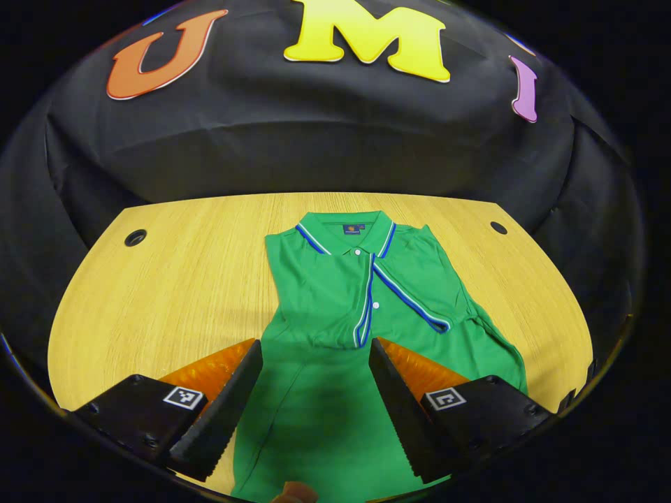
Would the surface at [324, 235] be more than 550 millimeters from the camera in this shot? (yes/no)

no

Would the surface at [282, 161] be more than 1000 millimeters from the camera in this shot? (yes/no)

no

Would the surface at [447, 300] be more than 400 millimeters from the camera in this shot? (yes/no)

no

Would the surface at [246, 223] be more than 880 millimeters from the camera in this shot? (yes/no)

no

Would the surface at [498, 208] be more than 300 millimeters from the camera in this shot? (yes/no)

yes

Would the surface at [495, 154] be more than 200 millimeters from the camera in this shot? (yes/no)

yes

